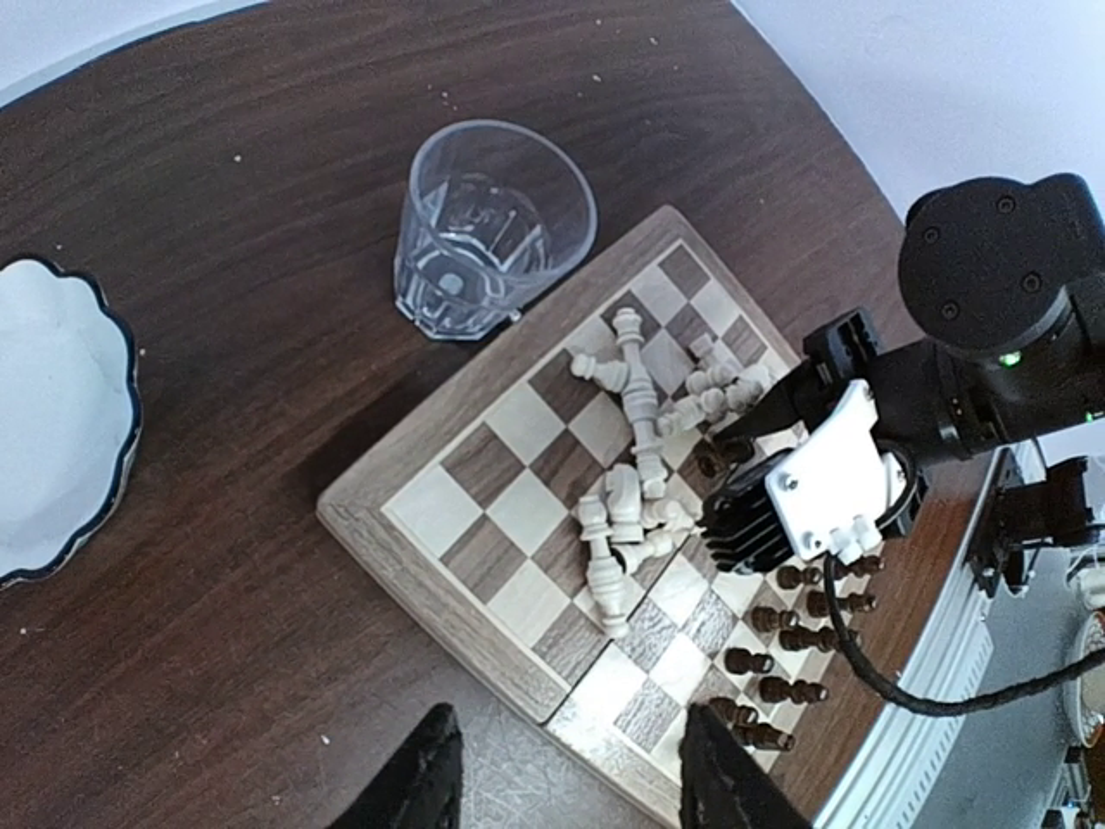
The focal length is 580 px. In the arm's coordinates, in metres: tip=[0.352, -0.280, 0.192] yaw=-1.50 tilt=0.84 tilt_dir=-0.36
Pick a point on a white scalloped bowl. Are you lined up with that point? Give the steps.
White scalloped bowl: at (71, 410)
Spot straight below the gripper: (408, 655)
Error right in the picture ≈ -0.174 m
Error up in the picture ≈ 0.091 m
Picture right, in the arm's axes = (cos(yaw), sin(yaw)) = (cos(-1.50), sin(-1.50)) = (0.071, -0.997)
Picture up, in the arm's axes = (-sin(yaw), cos(yaw)) = (0.997, 0.071)
Move = error right · picture right + error up · picture up = -0.174 · (0.071, -0.997) + 0.091 · (0.997, 0.071) = (0.078, 0.180) m
Target = tip + move = (0.352, -0.280) + (0.078, 0.180) = (0.430, -0.100) m
Length of the move = √(0.078² + 0.180²) = 0.196 m
Lined up (within 0.02 m)? 0.196 ≥ 0.02, so no
